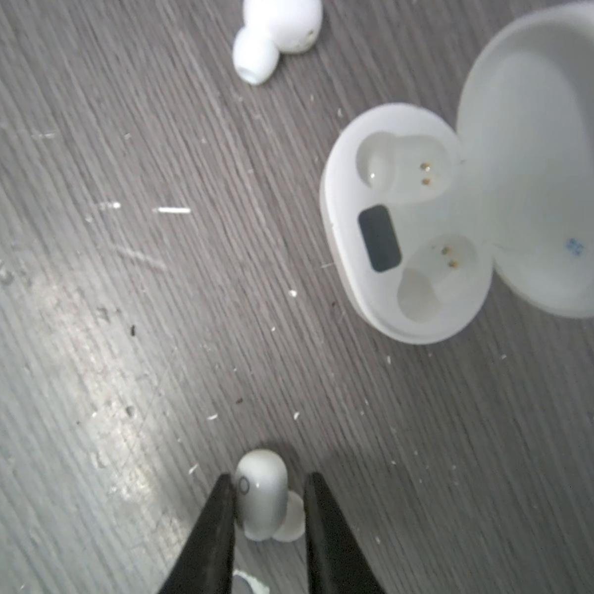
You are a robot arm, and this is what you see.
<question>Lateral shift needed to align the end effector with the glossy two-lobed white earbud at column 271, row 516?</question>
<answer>Right 0.1 cm</answer>
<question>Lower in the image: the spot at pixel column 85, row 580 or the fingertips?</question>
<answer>The spot at pixel column 85, row 580</answer>
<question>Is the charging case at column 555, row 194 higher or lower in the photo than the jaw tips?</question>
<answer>Higher</answer>
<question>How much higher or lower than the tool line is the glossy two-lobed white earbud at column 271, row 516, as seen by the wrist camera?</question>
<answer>Down 0.6 cm</answer>
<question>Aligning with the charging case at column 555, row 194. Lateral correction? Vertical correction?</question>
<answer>Right 6.2 cm and up 7.5 cm</answer>
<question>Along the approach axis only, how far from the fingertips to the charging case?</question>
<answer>~1.0 cm</answer>
